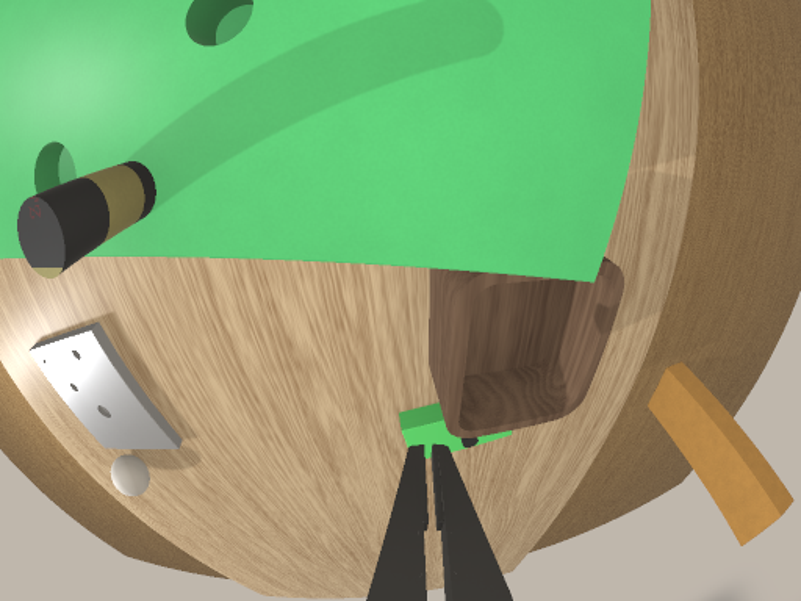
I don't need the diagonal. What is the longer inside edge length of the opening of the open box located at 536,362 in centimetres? 8.3
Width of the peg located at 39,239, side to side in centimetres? 1.5
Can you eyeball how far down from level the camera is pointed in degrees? 59
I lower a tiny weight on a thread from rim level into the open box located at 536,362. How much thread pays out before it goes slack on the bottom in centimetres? 4.1
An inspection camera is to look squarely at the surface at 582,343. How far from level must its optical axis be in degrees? 0
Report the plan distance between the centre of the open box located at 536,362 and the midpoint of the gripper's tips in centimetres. 5.5
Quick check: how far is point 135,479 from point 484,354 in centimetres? 30.4
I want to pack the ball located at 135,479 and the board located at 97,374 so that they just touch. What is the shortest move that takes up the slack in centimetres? 0.9
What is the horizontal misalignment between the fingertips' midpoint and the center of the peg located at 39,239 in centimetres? 12.1
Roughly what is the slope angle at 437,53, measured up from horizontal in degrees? 0
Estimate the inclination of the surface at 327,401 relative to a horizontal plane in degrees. 0
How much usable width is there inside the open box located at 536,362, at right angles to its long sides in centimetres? 6.7
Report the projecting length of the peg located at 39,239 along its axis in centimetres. 3.1
